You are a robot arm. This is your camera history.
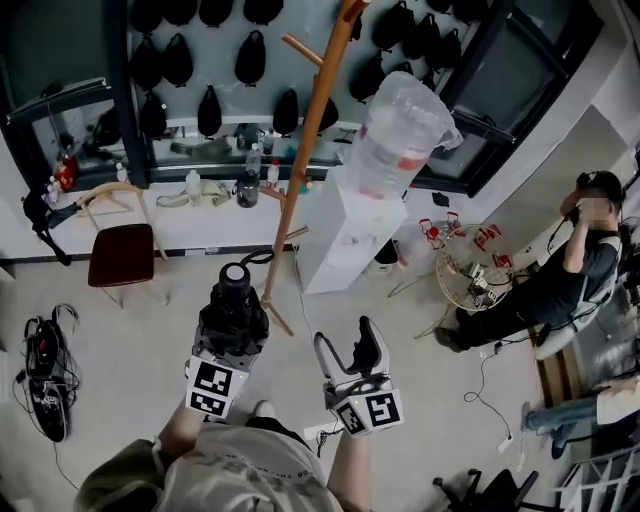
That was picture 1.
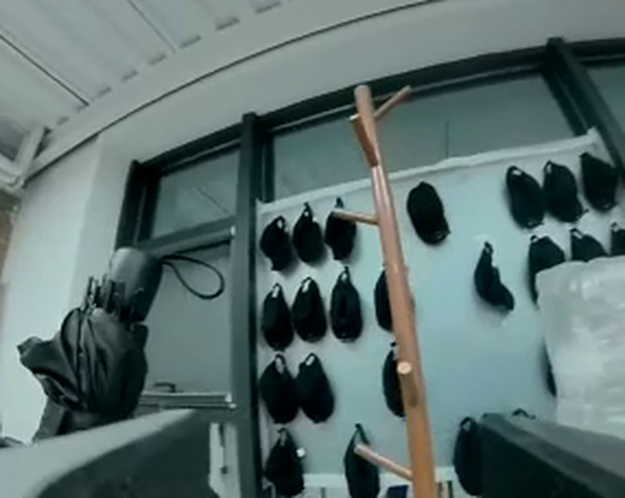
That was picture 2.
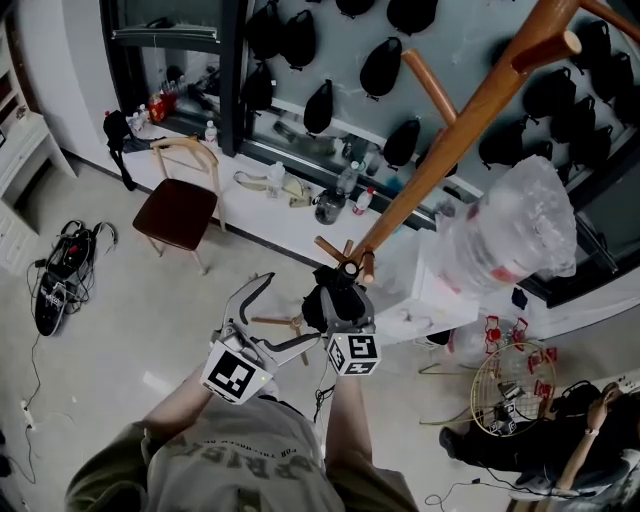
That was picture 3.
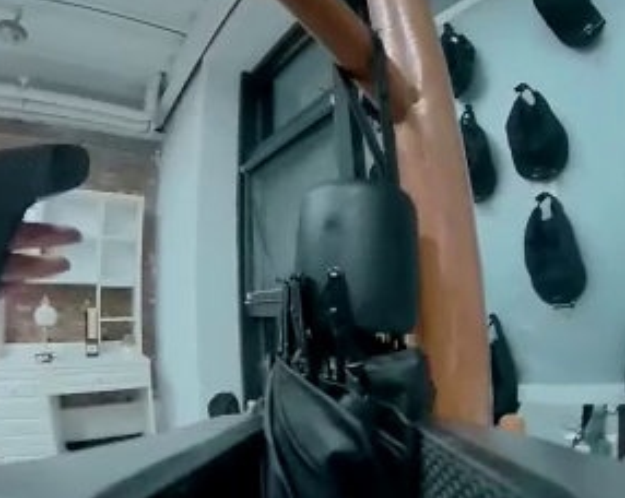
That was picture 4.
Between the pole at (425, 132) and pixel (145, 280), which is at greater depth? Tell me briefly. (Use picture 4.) It's pixel (145, 280).
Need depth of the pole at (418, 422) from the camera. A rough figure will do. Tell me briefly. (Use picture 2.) Roughly 0.4 metres from the viewpoint.
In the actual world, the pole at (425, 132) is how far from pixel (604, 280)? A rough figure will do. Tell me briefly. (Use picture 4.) 0.8 metres or so.
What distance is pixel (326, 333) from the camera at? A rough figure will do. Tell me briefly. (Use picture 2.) The camera is 1.3 metres from pixel (326, 333).
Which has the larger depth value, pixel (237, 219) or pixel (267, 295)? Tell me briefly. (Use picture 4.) Pixel (237, 219) is further.
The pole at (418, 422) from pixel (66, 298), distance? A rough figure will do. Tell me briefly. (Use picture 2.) Looks like 1.8 metres.
